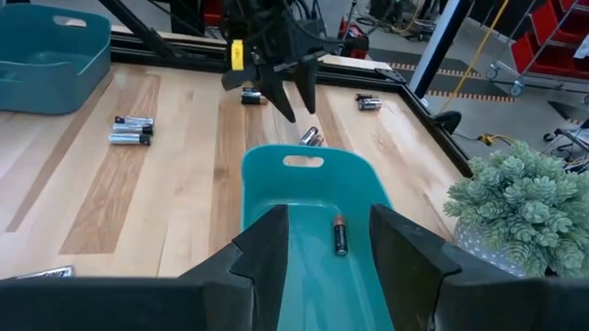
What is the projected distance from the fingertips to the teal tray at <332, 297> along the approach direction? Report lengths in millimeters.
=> approximately 132 mm
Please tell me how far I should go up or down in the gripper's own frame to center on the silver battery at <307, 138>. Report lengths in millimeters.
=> 69 mm down
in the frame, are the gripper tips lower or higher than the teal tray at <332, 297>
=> higher
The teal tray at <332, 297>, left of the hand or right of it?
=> right
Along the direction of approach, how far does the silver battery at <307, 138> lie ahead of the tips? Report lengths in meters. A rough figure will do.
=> approximately 0.36 m
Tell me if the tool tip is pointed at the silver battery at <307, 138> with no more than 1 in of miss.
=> no
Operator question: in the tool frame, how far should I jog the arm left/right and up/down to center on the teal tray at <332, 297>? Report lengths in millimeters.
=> 23 mm right and 166 mm down
